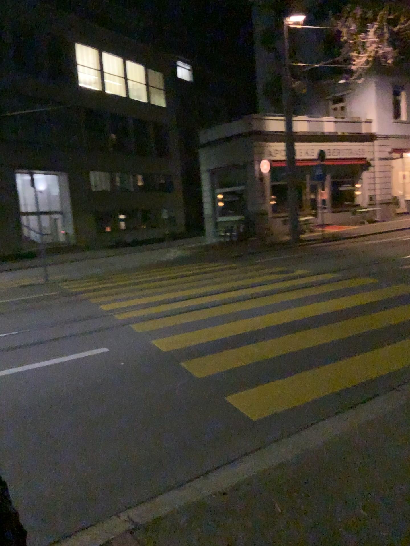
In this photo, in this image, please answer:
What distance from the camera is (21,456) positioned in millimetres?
3412

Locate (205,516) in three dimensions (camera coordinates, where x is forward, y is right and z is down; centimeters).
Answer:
(251, 1, 137)

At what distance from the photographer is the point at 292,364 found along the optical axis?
4.84 metres

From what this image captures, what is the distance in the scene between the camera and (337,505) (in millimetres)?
2492

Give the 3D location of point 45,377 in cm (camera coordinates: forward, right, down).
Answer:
(490, -171, 119)

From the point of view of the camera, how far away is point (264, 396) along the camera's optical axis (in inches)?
164

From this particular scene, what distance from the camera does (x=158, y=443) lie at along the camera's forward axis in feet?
11.5

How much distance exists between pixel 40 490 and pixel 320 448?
1.90 meters

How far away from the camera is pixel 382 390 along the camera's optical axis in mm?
4141

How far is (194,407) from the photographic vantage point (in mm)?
4066

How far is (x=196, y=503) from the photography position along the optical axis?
263 cm

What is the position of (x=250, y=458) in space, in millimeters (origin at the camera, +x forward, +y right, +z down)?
(3170, 317, 1330)

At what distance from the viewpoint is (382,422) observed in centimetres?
351

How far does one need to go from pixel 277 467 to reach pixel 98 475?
1.22 m
